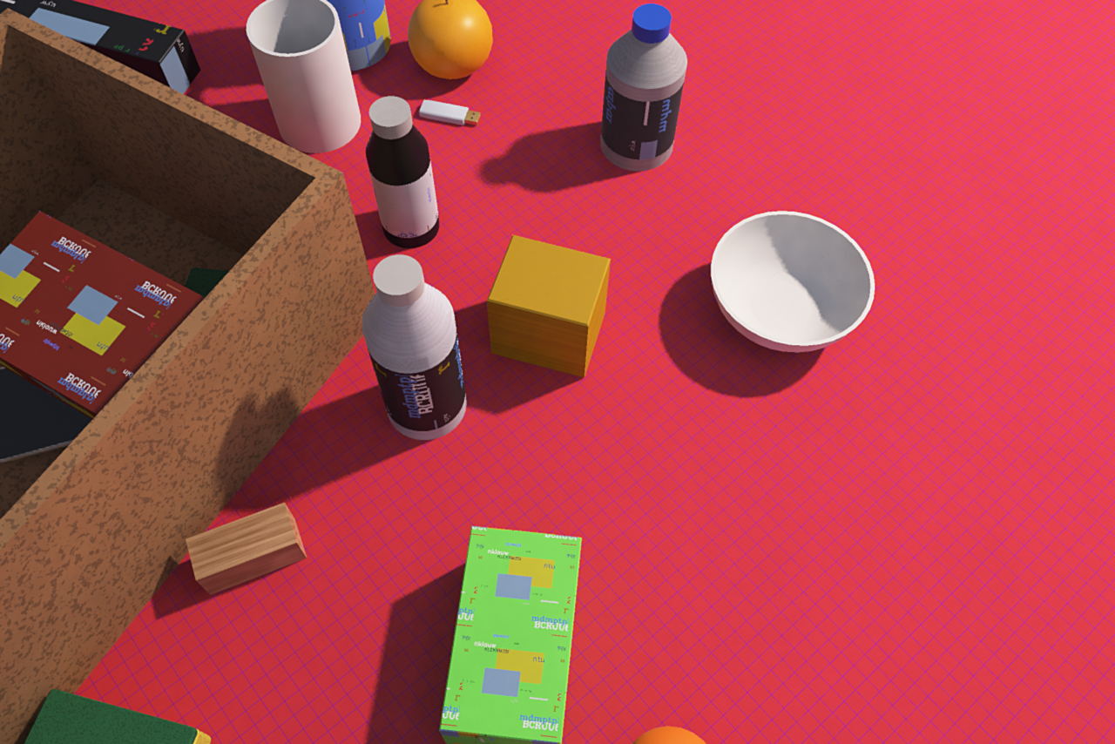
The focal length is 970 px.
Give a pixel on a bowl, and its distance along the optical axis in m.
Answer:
(791, 280), 0.800 m

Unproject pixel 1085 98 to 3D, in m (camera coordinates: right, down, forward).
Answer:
(0.495, -0.257, 0.913)

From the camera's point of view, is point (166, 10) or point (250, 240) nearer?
point (250, 240)

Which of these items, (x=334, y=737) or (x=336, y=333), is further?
(x=336, y=333)

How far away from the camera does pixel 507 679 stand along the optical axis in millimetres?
584

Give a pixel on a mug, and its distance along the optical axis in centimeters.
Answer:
[307, 77], 79.1 centimeters

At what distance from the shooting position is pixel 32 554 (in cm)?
53.3

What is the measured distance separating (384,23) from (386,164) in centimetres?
23.6

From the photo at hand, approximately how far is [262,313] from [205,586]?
19.0cm

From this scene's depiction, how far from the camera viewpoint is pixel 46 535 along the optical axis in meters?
0.536

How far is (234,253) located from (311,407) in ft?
0.534

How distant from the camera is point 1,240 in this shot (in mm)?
782

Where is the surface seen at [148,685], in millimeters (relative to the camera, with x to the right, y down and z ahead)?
(-269, 206, 640)

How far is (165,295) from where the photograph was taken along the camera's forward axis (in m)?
0.648

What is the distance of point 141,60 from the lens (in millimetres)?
857

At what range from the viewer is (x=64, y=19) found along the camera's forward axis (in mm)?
875

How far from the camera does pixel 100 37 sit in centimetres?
86.5

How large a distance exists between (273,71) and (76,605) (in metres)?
0.436

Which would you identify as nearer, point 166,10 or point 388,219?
point 388,219
